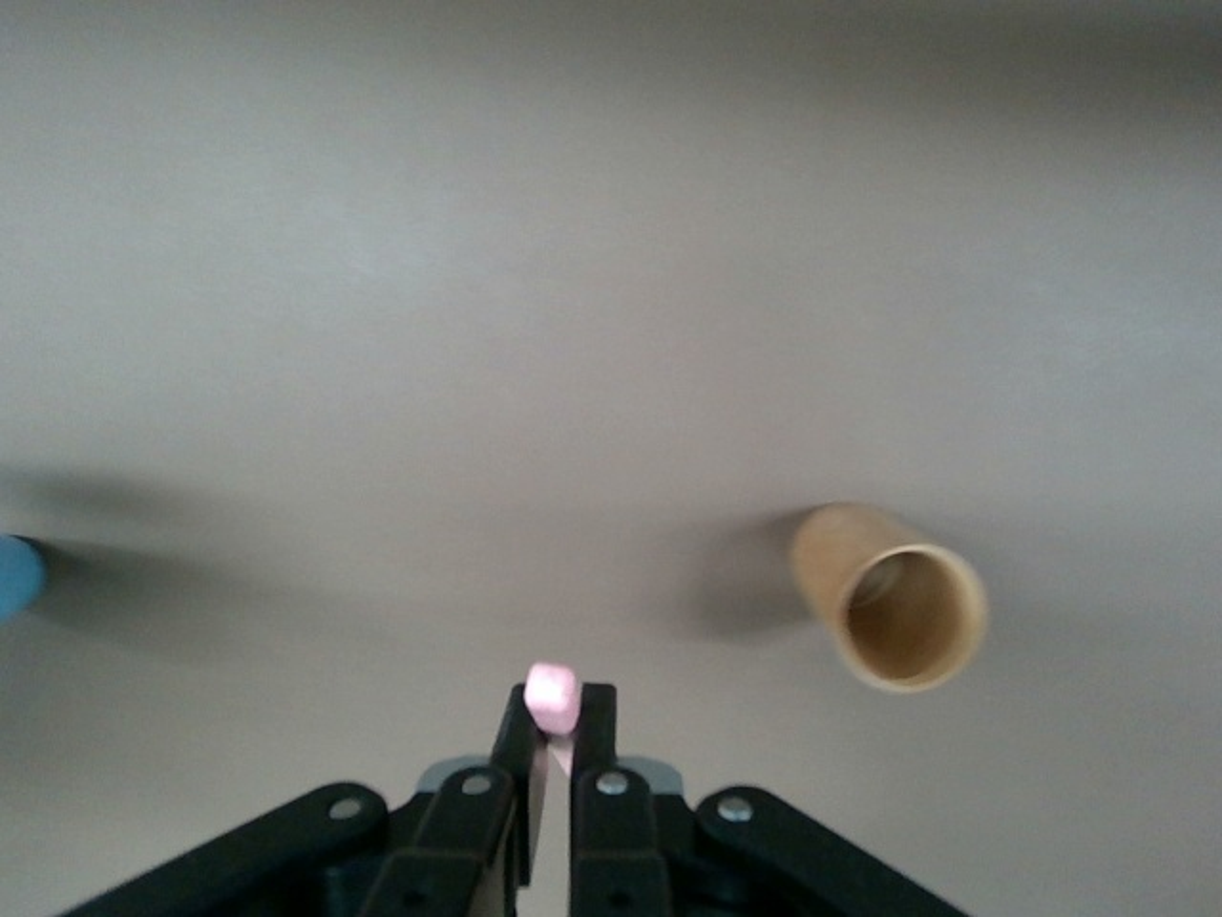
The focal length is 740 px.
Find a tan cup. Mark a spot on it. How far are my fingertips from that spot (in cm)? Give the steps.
Where the fingertips would meet: pixel (567, 730), depth ≈ 16.4 cm
Tan cup: pixel (902, 602), depth ≈ 49.3 cm
Ahead = object depth - fingertip depth = 49.3 - 16.4 = 32.9 cm
Right of the fingertips ≈ 20.2 cm
Down from the fingertips ≈ 3.5 cm
Total distance = √(ahead² + right² + down²) = √(32.9² + 20.2² + 3.5²) = 38.8 cm
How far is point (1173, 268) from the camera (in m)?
0.48
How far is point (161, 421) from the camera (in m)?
0.53
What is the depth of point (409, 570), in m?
0.54
